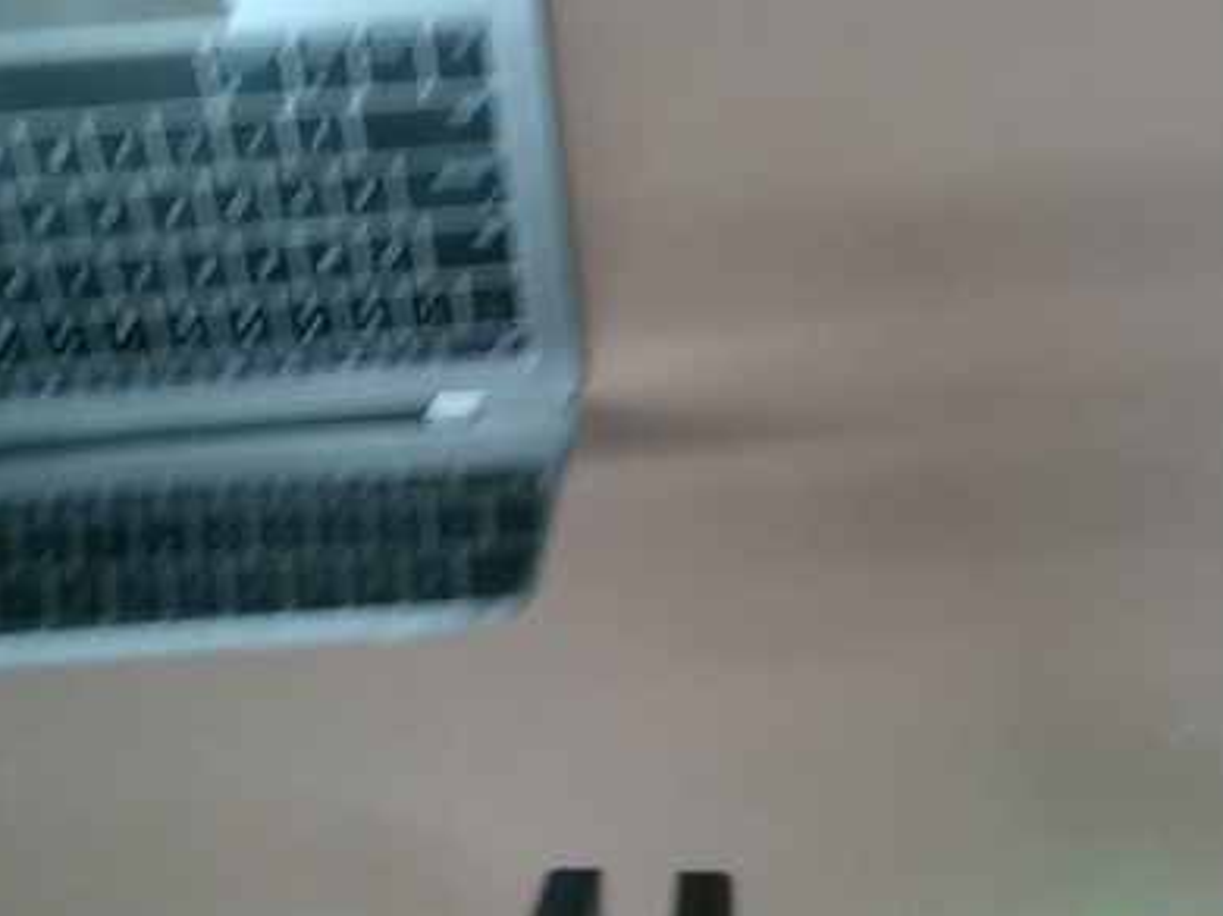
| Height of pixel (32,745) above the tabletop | 0.0 centimetres. |
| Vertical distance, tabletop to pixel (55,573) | 3.6 centimetres. |
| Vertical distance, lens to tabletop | 38.4 centimetres. |
